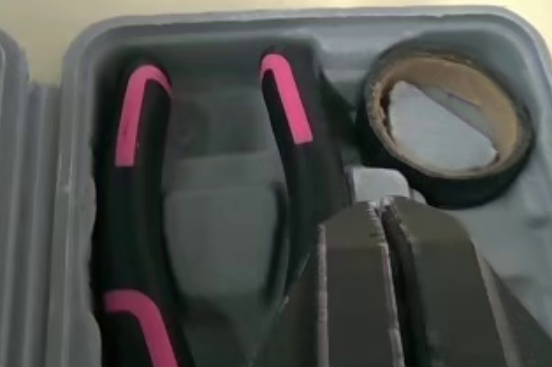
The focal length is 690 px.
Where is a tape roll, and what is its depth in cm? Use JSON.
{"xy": [431, 69], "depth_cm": 16.9}
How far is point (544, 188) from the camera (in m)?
0.161
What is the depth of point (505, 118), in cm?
16.4
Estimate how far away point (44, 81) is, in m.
0.170
